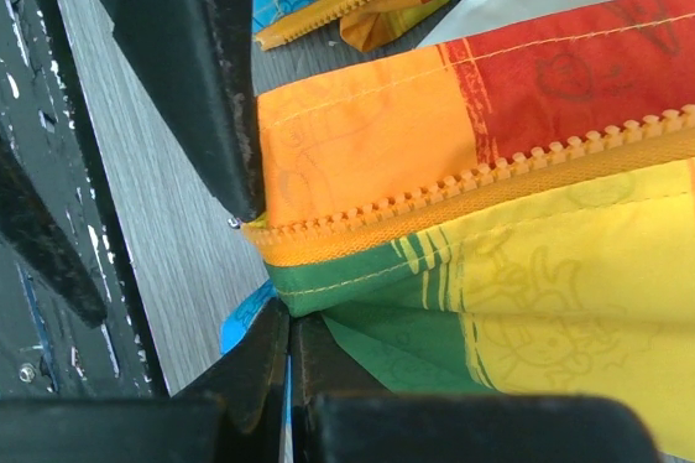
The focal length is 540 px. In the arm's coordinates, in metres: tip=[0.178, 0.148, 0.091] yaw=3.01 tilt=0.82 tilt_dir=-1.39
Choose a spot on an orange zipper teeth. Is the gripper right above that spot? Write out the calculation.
Orange zipper teeth: pixel (635, 128)
Spot straight below the gripper: (354, 268)
Offset right in the picture ≈ 0.076 m
Offset up in the picture ≈ 0.045 m
Picture right, in the arm's axes = (cos(yaw), sin(yaw)) = (cos(3.01), sin(3.01)) = (-0.991, 0.131)
Picture up, in the arm's axes = (-sin(yaw), cos(yaw)) = (-0.131, -0.991)
Move = offset right · picture right + offset up · picture up = 0.076 · (-0.991, 0.131) + 0.045 · (-0.131, -0.991) = (-0.081, -0.035) m
Goal = tip + move = (0.178, 0.148) + (-0.081, -0.035) = (0.097, 0.113) m
Distance to move = √((-0.081)² + (-0.035)²) = 0.088 m
Lined up (within 0.02 m)? 0.088 ≥ 0.02, so no
